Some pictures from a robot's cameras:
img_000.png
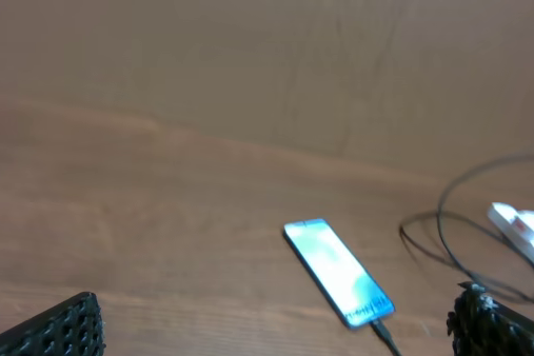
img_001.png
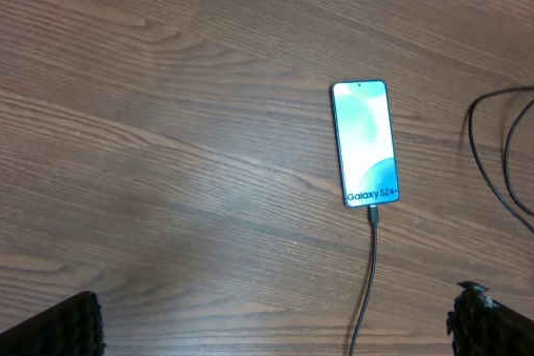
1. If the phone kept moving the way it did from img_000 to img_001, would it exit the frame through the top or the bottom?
the top
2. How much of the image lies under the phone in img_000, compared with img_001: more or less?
less
